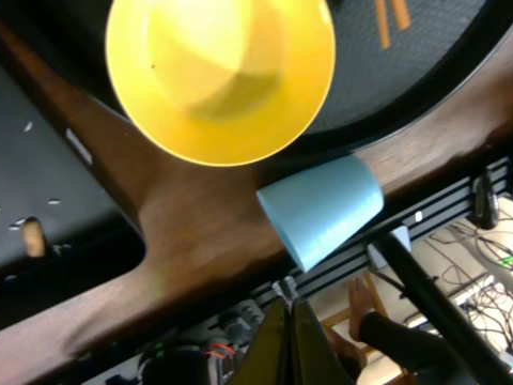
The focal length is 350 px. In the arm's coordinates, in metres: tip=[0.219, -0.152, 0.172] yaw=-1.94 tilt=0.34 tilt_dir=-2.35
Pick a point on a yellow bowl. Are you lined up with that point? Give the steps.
Yellow bowl: pixel (220, 63)
Spot straight below the gripper: (212, 103)
Gap right in the picture ~ 0.008 m
Gap up in the picture ~ 0.026 m
Picture right, in the arm's axes = (cos(yaw), sin(yaw)) = (cos(-1.94), sin(-1.94)) = (-0.361, -0.933)
Picture up, in the arm's axes = (-sin(yaw), cos(yaw)) = (0.933, -0.361)
Move = gap right * picture right + gap up * picture up = 0.008 * (-0.361, -0.933) + 0.026 * (0.933, -0.361) = (0.021, -0.017) m
Goal = tip + move = (0.219, -0.152) + (0.021, -0.017) = (0.240, -0.169) m
Distance to move = sqrt(0.021**2 + (-0.017)**2) = 0.027 m
Lined up (within 0.02 m)? 0.027 >= 0.02, so no
